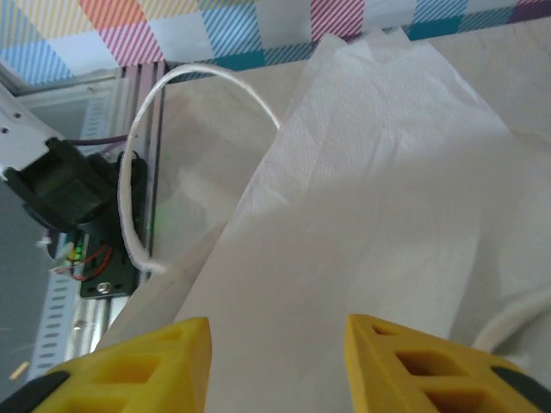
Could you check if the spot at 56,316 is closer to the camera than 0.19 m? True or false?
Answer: False
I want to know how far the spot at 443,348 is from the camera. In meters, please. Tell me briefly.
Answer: About 0.070 m.
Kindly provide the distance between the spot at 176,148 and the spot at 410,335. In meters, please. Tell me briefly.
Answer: Somewhere around 0.477 m.
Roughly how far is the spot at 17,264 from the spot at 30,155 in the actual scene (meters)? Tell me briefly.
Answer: Around 0.209 m, point to point.
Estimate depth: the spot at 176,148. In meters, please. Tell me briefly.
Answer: 0.505 m, roughly.
